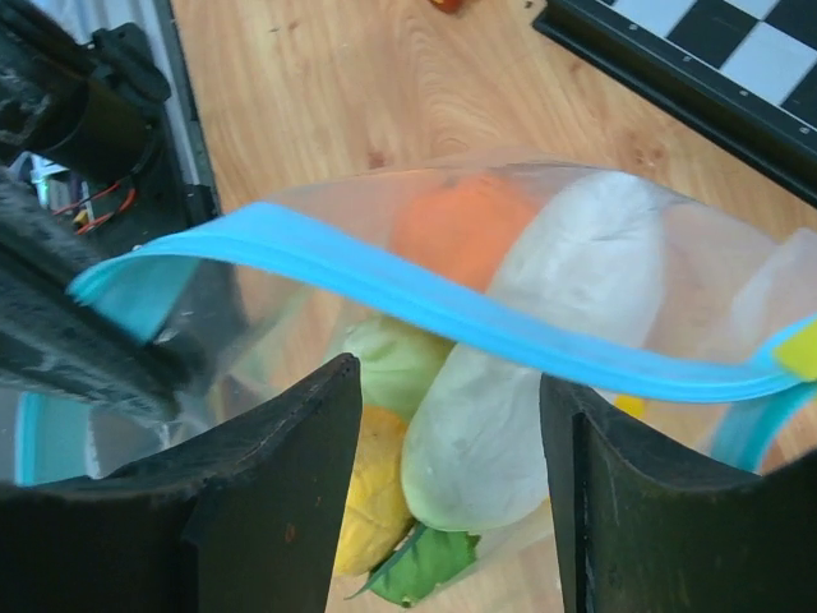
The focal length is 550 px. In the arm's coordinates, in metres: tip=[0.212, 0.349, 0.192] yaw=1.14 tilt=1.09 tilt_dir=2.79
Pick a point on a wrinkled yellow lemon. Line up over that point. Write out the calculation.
Wrinkled yellow lemon: pixel (375, 520)
Going straight down, the gripper lands at: (461, 374)
Gap right in the image ≈ -0.035 m
Gap up in the image ≈ -0.047 m
Image right, in the arm's axes = (cos(yaw), sin(yaw)) = (cos(1.14), sin(1.14)) = (0.418, 0.909)
Image up, in the arm's axes = (-sin(yaw), cos(yaw)) = (-0.909, 0.418)
Move = gap right × image right + gap up × image up = -0.035 × (0.418, 0.909) + (-0.047) × (-0.909, 0.418) = (0.028, -0.051) m
New position = tip + move = (0.212, 0.349) + (0.028, -0.051) = (0.240, 0.298) m
Distance to move = √(0.028² + (-0.051)²) = 0.058 m
Lined up to begin with (within 0.02 m)? 0.058 ≥ 0.02, so no
